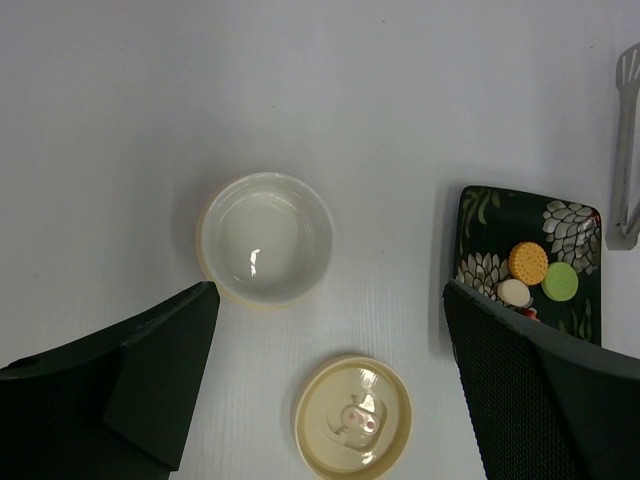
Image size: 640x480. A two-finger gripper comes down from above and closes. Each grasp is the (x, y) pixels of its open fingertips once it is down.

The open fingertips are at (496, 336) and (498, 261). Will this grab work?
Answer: No

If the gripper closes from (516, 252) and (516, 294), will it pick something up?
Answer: No

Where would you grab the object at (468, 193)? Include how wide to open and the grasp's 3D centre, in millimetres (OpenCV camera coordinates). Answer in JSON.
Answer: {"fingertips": [[501, 263], [547, 251]], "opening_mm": 67, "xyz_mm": [224, 19, 434]}

